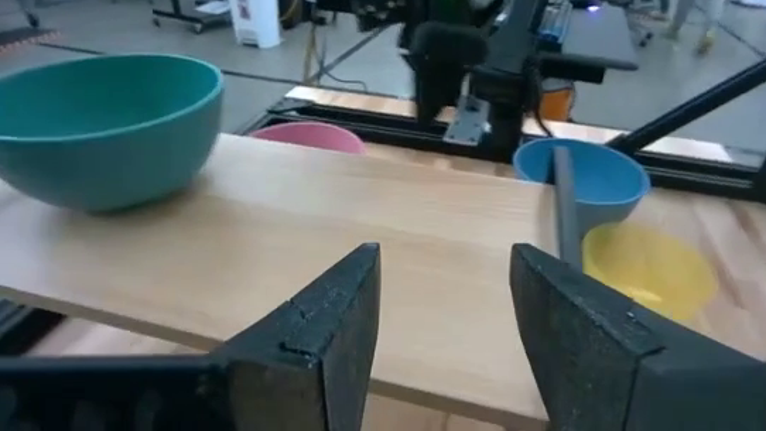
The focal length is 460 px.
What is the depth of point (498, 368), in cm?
20.8
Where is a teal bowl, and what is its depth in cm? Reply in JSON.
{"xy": [48, 109], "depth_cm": 32.0}
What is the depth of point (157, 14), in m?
4.57
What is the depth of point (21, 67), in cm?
334.1
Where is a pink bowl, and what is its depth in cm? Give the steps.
Location: (314, 134)
Endpoints: (267, 127), (364, 142)
Span in pixels = √((364 - 267)² + (142 - 127)²) = 98 px
True span ≈ 12.7 cm
Depth = focal length × true span / span in pixels = 460 × 12.7 / 98 = 59.6 cm
